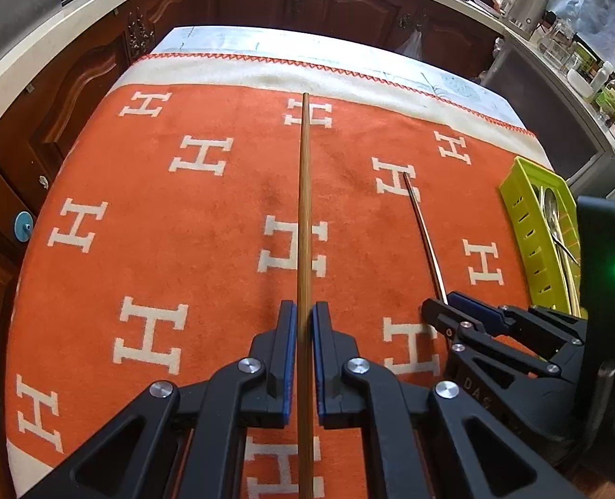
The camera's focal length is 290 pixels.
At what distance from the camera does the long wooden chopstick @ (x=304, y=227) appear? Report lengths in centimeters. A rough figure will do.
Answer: 14
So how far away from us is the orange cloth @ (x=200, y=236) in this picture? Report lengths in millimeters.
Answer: 192
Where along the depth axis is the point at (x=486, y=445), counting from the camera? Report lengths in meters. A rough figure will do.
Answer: 0.05
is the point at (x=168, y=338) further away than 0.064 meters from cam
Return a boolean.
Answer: True
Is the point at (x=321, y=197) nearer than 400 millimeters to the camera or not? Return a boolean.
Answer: True
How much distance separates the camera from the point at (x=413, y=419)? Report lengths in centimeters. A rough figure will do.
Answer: 7
